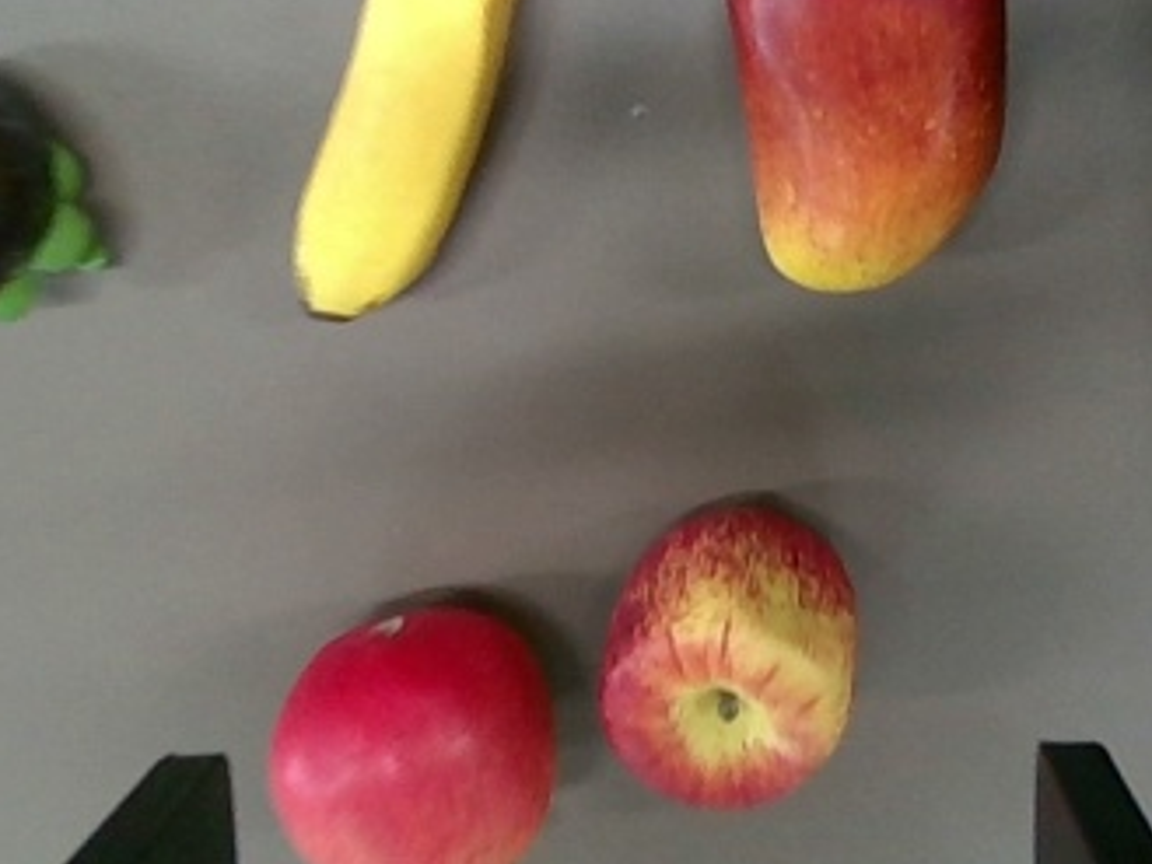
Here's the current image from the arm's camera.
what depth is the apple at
Estimated at 0.334 m.
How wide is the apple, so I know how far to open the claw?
I'd put it at 0.064 m.
